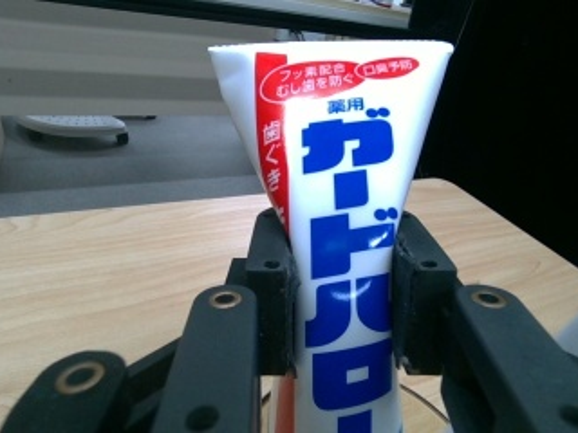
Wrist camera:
What's the camera's distance to the point at (190, 165)? Reply in plain English. Depth: 62.9 inches.
The point at (297, 253) is less than 2 inches from camera, true? (Y/N) N
What distance is the point at (318, 224) from the camera at? Reply in plain English. It's about 3.3 inches away.
depth check: the point at (438, 318) vs the point at (51, 100), which is farther
Reply in plain English. The point at (51, 100), I'd say.
How far does the camera sit from the point at (134, 101)? Reply in plain English. Approximately 46.6 inches.
The point at (438, 318) is how far from the point at (297, 253)? Reply in plain English. My estimate is 1.2 inches.
Tell me the distance from the camera to the point at (33, 96). Reply in plain English. Roughly 41.8 inches.
Measure how far the point at (134, 101) and the point at (33, 96) are from each other. Reply in plain English. Looks like 10.3 inches.
